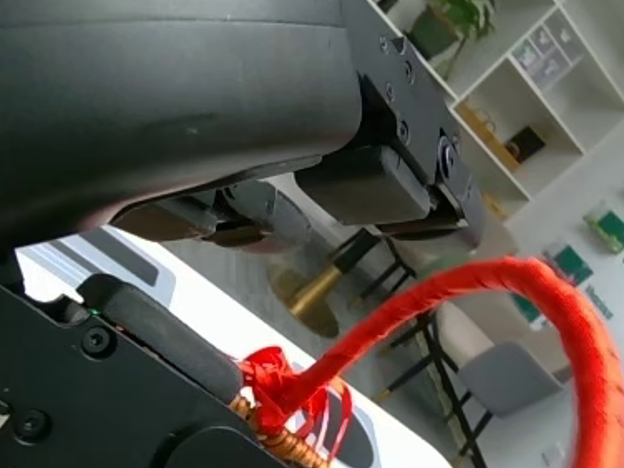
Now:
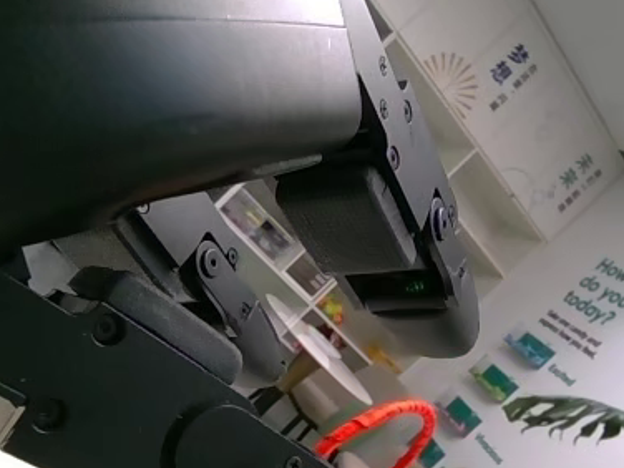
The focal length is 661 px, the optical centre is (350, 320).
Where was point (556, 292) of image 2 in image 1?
out of view
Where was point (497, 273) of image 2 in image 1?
[623, 106]
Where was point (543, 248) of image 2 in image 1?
out of view
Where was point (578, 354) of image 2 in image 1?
out of view
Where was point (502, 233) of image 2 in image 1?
out of view
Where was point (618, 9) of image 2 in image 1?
out of view
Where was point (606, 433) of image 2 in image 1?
out of view
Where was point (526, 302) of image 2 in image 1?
out of view
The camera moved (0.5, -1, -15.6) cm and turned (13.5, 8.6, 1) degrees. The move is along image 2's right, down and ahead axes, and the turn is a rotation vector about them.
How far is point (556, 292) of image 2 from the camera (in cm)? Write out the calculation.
In image 1: out of view, so can't triangulate
Depth by eye ≈ 385.5 cm
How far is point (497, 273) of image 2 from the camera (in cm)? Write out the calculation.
In image 1: (623, 106)
Lens distortion: small
With the camera's turn undone = (623, 106) rotated by (-13.5, -8.6, -1) degrees = (501, 271)
Disparity in x = 501 - 497 = 4 px, too small to triangulate
Depth by eye ≈ 430.3 cm
